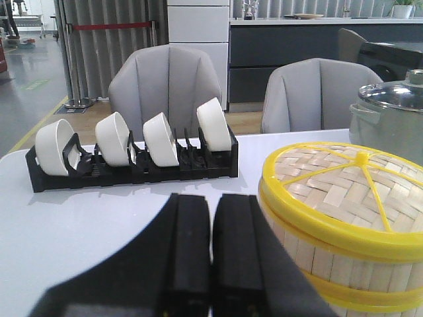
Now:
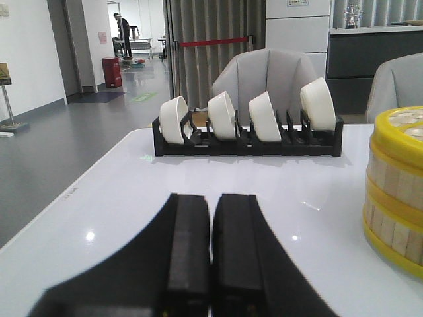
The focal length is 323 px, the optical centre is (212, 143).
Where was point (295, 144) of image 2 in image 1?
[193, 168]
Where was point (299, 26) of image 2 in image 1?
[200, 14]
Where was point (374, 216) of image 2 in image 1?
hidden
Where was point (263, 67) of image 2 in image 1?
[164, 64]
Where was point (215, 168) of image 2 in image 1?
[107, 203]
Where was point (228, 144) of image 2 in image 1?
[121, 174]
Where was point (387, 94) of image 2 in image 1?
[279, 101]
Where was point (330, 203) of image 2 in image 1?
hidden
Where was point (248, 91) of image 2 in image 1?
[149, 90]
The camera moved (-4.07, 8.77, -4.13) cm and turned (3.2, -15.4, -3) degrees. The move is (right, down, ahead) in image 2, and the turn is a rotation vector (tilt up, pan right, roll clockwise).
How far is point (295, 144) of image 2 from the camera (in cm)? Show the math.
In image 1: (193, 168)
Lens distortion: small
Corrected for the turn = (193, 168) rotated by (-3.2, 15.4, 3) degrees = (279, 188)
Disparity in y = 188 - 144 = 44 px
Pixels from centre = 188 - 143 = 45 px
Depth = (focal length * move down - pixels from centre * move ahead) / disparity = (323 * 8.77 - 45 * (-4.13)) / 44 = (2832.71 - (-185.85)) / 44 = 3018.56 / 44 = 68.6 cm
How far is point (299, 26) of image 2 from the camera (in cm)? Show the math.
In image 1: (200, 14)
Lens distortion: small
Corrected for the turn = (200, 14) rotated by (-3.2, 15.4, 3) degrees = (294, 33)
Disparity in y = 33 - 26 = 7 px, too small to triangulate
Estimated depth: about 323.3 cm
